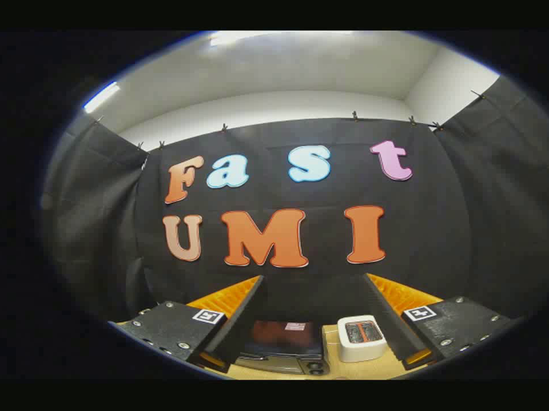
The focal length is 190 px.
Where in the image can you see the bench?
(343,371)

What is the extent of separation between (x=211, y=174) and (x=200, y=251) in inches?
20.00

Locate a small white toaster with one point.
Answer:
(362, 338)

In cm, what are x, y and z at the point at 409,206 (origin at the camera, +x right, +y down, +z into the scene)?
(70.6, 0.2, 80.3)

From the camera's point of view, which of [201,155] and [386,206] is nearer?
[386,206]

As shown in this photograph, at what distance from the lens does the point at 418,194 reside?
32.18 inches

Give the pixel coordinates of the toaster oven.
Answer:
(281, 348)

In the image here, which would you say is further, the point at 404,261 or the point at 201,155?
the point at 201,155

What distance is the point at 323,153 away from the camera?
989mm

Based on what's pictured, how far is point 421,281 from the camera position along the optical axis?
2.147 feet

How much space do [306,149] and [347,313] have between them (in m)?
1.01

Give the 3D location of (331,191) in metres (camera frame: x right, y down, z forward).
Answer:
(0.284, -0.082, 0.902)

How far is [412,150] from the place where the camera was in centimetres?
92.5

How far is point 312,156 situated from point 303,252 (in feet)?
1.94

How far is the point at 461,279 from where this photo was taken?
1.853ft

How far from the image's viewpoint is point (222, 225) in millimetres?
953

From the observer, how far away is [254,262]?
2.787 feet

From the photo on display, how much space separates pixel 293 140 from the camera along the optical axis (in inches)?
41.96

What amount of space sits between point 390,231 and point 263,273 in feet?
2.15
